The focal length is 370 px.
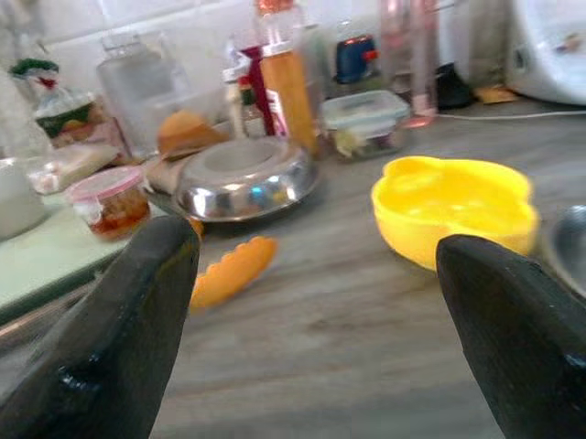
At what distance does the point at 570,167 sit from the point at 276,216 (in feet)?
0.972

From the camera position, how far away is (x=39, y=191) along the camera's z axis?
22.96 inches

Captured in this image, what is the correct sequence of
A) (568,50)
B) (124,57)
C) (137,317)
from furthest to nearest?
(124,57)
(568,50)
(137,317)

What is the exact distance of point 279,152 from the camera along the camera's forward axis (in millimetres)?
414

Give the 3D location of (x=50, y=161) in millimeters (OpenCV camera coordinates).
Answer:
(-401, -92, 607)

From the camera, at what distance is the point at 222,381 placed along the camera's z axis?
22.3cm

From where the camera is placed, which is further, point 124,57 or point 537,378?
point 124,57

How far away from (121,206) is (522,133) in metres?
0.477

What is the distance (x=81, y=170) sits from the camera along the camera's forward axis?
0.601 metres

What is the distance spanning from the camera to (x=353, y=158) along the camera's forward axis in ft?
1.606

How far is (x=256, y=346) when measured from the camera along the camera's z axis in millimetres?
242

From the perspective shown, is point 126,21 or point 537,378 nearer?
point 537,378

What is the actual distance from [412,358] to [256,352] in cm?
9.6

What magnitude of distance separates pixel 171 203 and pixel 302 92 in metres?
0.211

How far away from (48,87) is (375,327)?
0.686 m

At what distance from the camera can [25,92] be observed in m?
0.719

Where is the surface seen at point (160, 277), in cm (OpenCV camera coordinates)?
(-2.6, 1.2, 7.2)

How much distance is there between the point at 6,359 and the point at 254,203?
23.5 centimetres

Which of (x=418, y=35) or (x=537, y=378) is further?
(x=418, y=35)

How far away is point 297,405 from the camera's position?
19.9 cm

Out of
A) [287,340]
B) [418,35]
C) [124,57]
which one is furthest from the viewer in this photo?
[124,57]

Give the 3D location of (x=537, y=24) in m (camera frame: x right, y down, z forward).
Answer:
(0.299, -0.237, 0.451)

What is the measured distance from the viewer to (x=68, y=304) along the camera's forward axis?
0.315 metres
